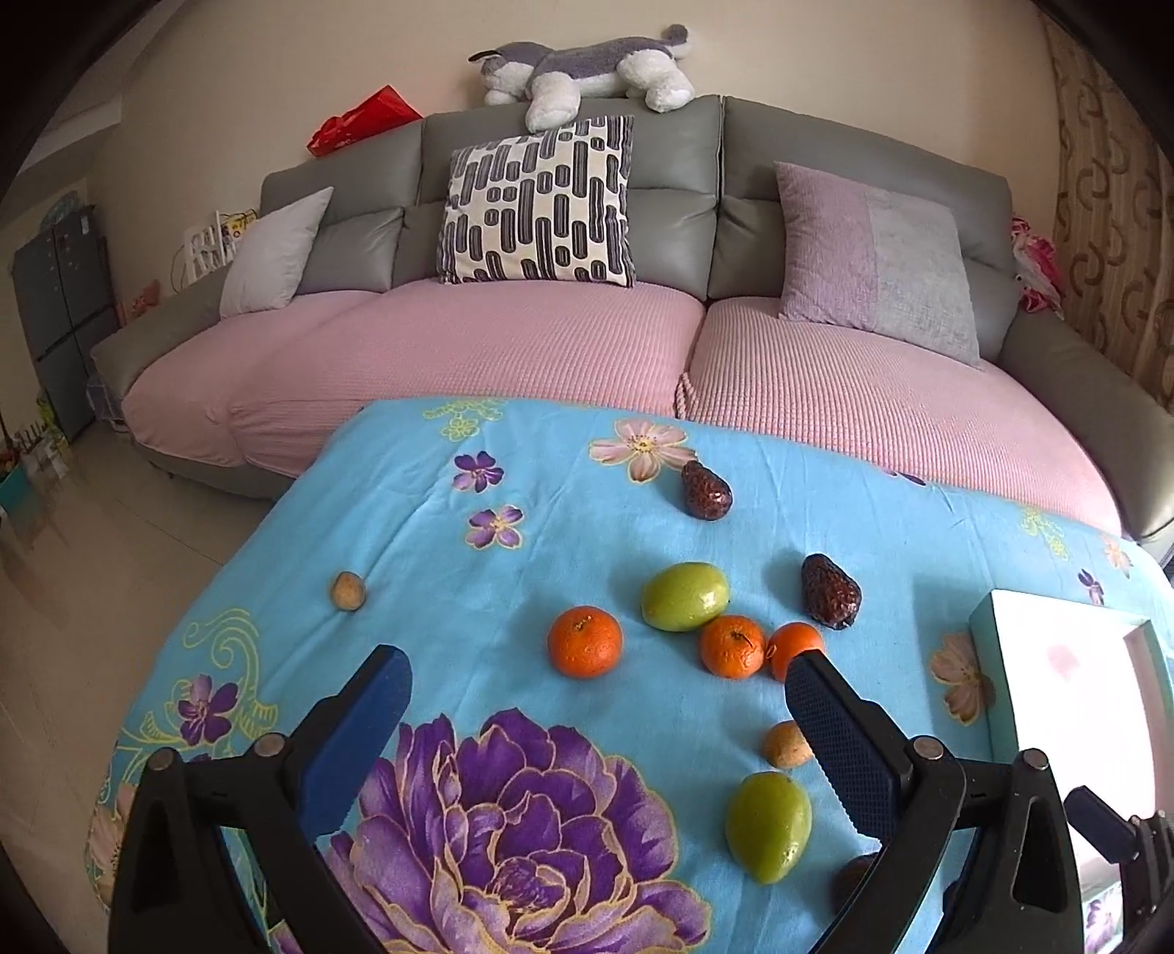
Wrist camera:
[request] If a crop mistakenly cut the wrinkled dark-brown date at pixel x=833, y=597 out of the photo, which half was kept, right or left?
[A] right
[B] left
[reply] [B]
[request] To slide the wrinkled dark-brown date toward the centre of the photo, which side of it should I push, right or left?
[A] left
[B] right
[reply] [B]
